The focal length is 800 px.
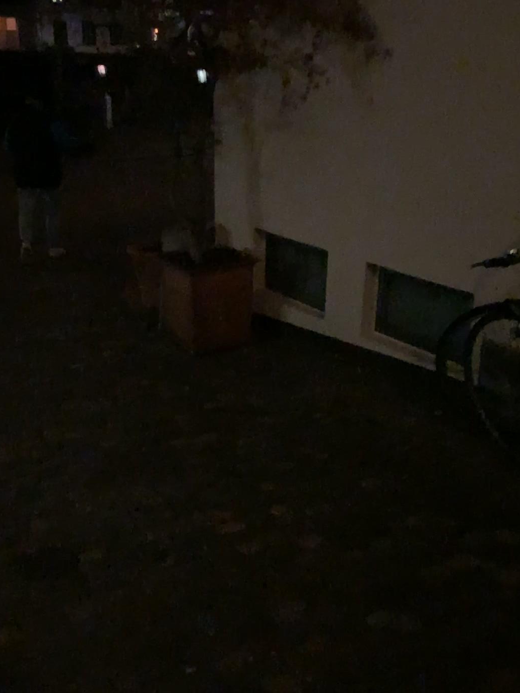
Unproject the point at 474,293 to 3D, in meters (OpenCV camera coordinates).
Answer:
(1.03, -0.26, 3.85)

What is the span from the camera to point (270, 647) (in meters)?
2.13

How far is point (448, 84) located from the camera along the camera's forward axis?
373cm

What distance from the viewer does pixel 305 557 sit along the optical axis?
260 centimetres

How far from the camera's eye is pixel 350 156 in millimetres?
4409

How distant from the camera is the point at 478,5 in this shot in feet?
11.6

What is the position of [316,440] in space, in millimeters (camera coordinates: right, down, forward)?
(252, 421, 3582)

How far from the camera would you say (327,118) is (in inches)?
178

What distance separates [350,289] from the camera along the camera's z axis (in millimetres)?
4670

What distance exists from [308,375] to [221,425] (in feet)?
2.86

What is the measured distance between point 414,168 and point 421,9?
2.34 ft

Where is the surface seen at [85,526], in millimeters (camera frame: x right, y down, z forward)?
(-614, 636, 2793)

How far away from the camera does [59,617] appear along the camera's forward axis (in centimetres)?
226

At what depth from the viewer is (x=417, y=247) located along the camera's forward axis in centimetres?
412
